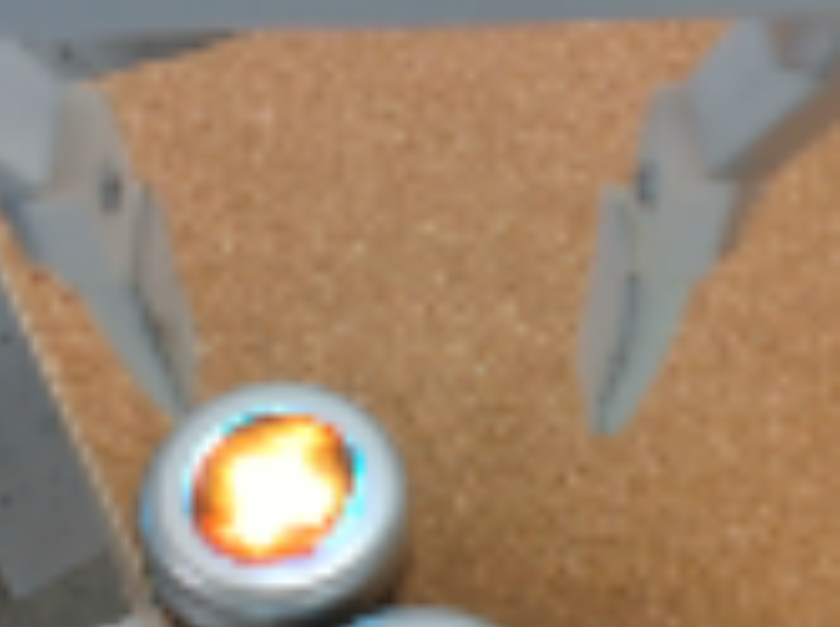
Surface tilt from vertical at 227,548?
70°
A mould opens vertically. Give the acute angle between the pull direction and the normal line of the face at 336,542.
22°
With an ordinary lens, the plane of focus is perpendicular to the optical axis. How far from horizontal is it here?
38°
